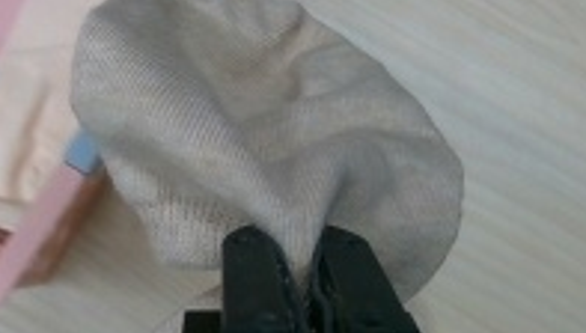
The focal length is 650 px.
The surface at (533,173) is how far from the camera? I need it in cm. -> Its depth is about 31.0 cm.
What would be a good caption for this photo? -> A black gripper pinches a piece of beige-grey ribbed fabric above a pale wood-grain surface.
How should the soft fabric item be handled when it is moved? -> Keep a firm pinch on the bunched fabric and lift it gently so it doesn't slip or snag on anything nearby.
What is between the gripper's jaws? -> A greyish-beige knitted cloth item
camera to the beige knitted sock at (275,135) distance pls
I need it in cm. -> Roughly 13.2 cm.
